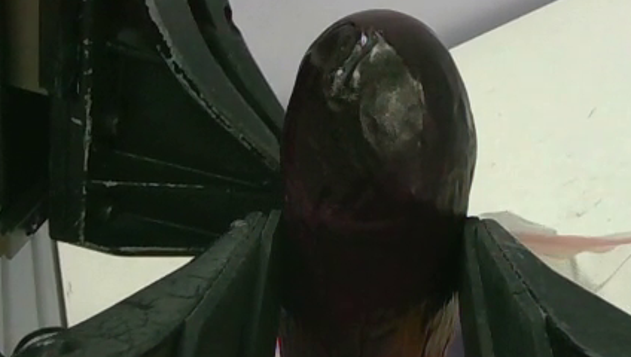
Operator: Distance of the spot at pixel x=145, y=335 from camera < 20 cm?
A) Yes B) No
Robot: A
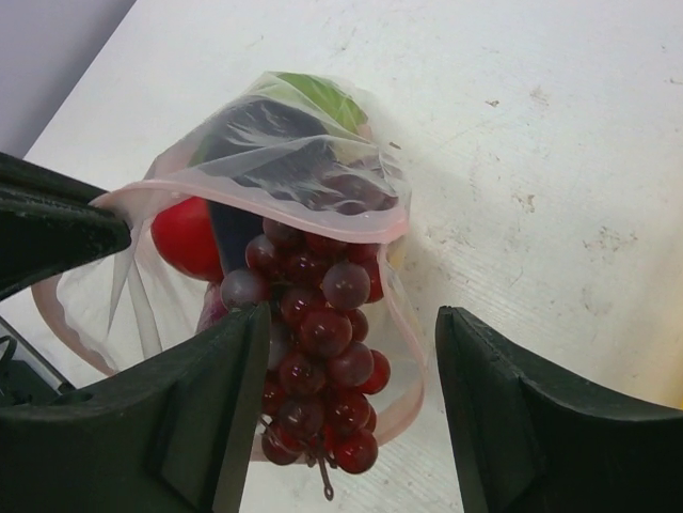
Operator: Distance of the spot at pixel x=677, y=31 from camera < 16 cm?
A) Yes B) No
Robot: B
